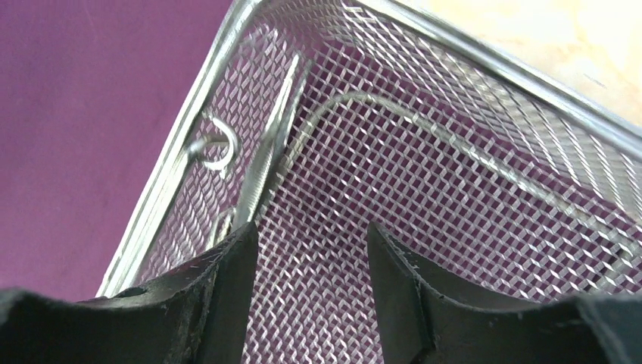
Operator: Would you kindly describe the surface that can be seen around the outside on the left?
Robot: It is a plain, dark purple surface.
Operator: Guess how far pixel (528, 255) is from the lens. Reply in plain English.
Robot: Along the camera's viewing axis, pixel (528, 255) is 6.0 inches out.
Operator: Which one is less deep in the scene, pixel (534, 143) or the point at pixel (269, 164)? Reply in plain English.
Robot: Pixel (534, 143) and the point at pixel (269, 164) differ in depth, and the closer of them is pixel (534, 143).
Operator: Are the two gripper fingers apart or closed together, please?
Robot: Apart, with a gap between them
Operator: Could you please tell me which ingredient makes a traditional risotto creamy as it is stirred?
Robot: Starch from the rice
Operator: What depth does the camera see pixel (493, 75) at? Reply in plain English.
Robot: Pixel (493, 75) lies at roughly 3.5 inches from the camera.
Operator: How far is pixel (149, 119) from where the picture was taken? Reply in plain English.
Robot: Relative to the camera, pixel (149, 119) sits at a depth of 7.3 inches.
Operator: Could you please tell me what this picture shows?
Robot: Two black gripper fingers reach over a metal mesh basket that has a slender, shiny metal object lying along one side.
